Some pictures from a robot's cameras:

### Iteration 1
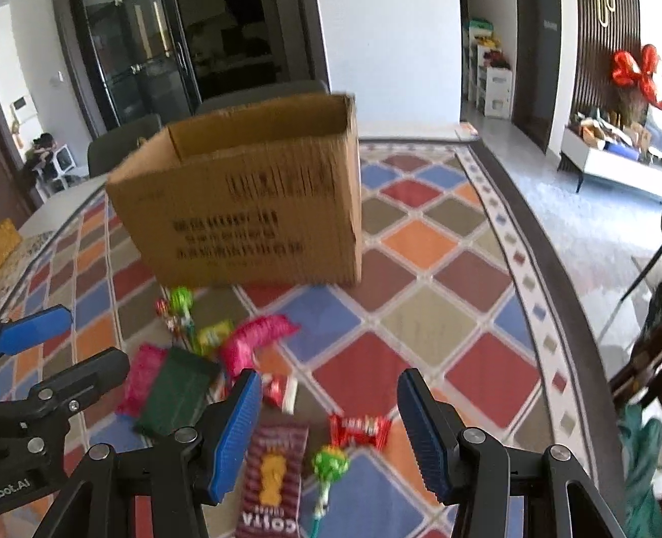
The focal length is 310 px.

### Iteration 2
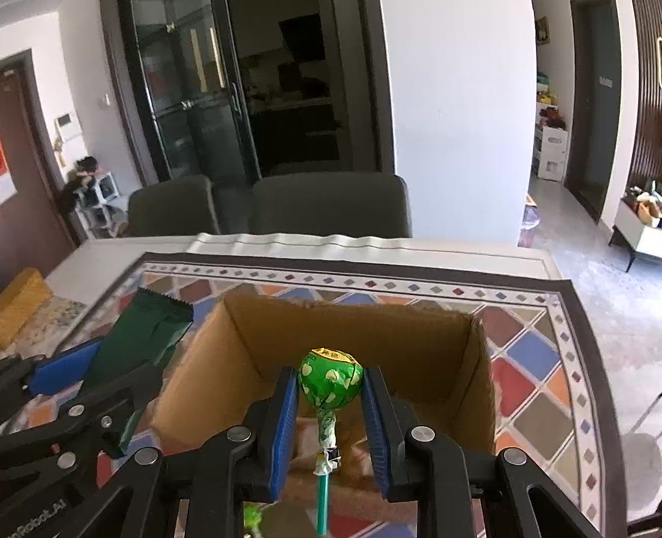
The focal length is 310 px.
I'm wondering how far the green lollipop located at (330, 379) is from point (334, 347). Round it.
18 cm
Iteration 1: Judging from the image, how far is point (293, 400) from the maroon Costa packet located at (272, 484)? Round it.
7 cm
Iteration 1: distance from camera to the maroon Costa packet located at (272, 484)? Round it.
17 cm
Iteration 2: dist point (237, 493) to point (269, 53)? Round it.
376 cm
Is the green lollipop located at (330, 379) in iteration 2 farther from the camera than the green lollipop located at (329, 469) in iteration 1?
no
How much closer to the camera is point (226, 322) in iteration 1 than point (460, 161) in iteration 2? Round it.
88 cm
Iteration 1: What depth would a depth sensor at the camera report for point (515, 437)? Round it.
17 cm
